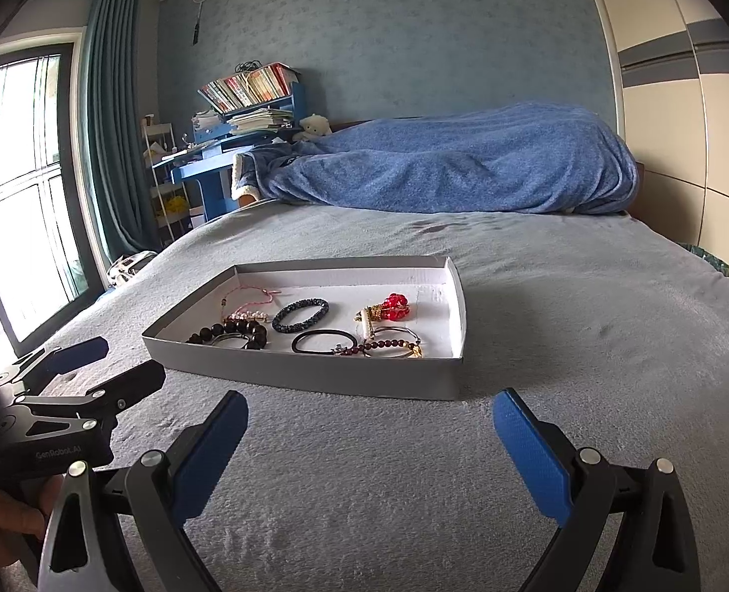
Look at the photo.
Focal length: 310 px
| farther item, the surface at (191, 171) vs the surface at (321, 498) | The surface at (191, 171). |
| proximity winner the surface at (139, 394) vs the surface at (190, 202) | The surface at (139, 394). |
| the surface at (168, 161) z distance from camera | 1.31 m. |
| true distance the surface at (450, 82) to the surface at (168, 161) | 1.59 m. |
| the surface at (450, 82) range from camera | 1.34 m. |
| measured depth of the surface at (160, 395) | 0.22 m. |
| 3D dist the surface at (191, 171) to the surface at (321, 498) | 1.83 m. |
